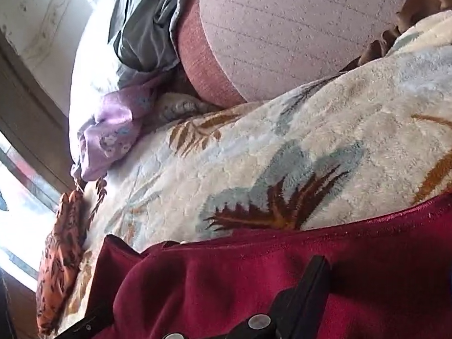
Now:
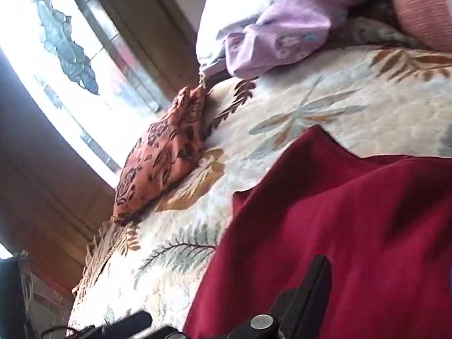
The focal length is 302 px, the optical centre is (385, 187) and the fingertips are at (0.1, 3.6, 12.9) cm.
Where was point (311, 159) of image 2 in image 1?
[114, 263]
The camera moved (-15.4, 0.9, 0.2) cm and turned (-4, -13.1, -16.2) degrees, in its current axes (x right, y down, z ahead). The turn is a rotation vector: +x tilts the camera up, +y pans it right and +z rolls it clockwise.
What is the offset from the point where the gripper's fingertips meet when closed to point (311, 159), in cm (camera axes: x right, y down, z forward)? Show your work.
Same point in image 1: (114, 263)
Lens distortion: too large to triangulate
Depth by eye ≈ 23.6 cm
Right of the camera ≈ -5.9 cm
Down from the camera ≈ -2.3 cm
Offset = (right, down, depth) − fingertips = (-5.9, -2.3, 23.6) − (0.1, 3.6, 12.9) = (-6.0, -5.9, 10.7) cm
Between the fingers? no
